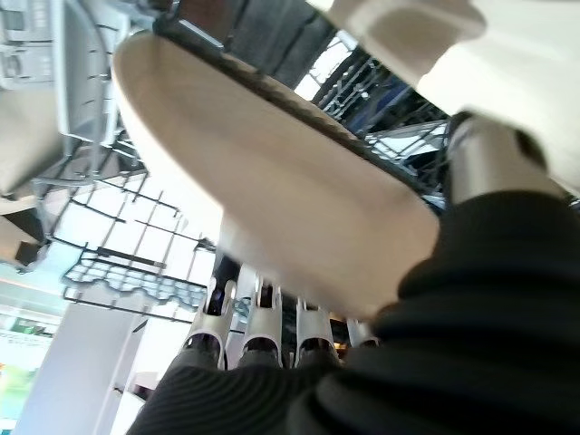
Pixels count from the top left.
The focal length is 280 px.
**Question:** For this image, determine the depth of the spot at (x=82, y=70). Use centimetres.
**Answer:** Estimated at 18.8 cm.

